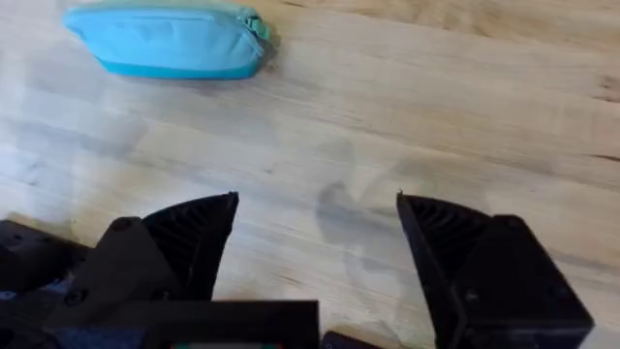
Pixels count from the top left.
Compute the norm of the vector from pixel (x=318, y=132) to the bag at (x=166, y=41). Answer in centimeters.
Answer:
20.1 cm
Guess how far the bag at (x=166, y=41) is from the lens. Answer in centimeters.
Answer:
39.8 cm
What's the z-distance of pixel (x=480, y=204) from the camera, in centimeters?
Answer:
40.2 cm
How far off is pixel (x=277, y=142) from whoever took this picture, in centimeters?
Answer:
44.5 cm
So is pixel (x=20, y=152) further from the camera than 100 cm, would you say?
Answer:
No
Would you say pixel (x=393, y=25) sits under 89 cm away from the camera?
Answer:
Yes
